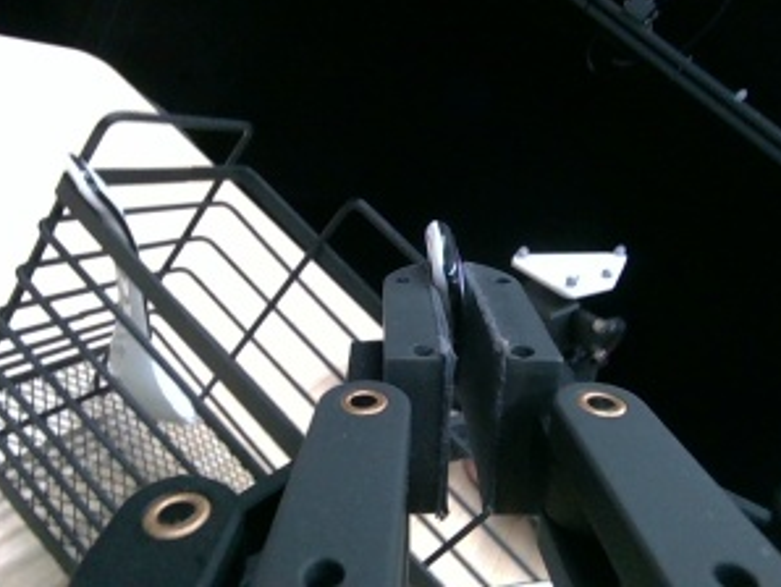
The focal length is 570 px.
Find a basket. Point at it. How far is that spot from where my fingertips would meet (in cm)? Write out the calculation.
Where the fingertips would meet: at (447, 305), depth ≈ 11.2 cm
Basket: at (22, 399), depth ≈ 17.9 cm
Ahead = object depth - fingertip depth = 17.9 - 11.2 = 6.7 cm
Right of the fingertips ≈ -12.9 cm
Down from the fingertips ≈ 3.4 cm
Straight-line distance = √(ahead² + right² + down²) = √(6.7² + (-12.9)² + 3.4²) = 14.9 cm
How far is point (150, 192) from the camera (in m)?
0.396
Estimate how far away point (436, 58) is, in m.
1.172
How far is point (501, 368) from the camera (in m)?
0.076
